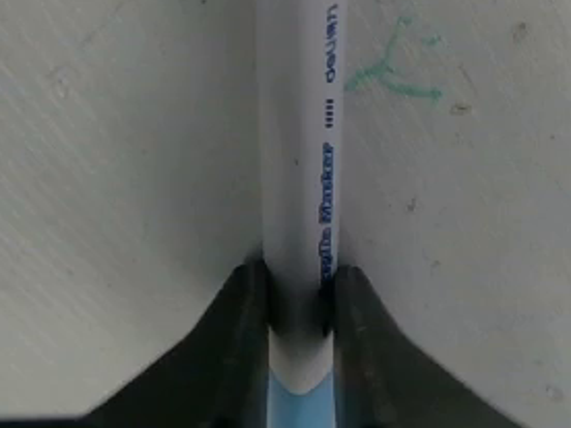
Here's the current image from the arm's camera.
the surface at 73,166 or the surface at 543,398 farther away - The surface at 543,398.
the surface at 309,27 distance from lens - 10.9 cm.
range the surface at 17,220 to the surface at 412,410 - 8.9 cm.
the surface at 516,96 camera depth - 12.8 cm.
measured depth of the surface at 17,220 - 14.8 cm.
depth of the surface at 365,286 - 13.4 cm.
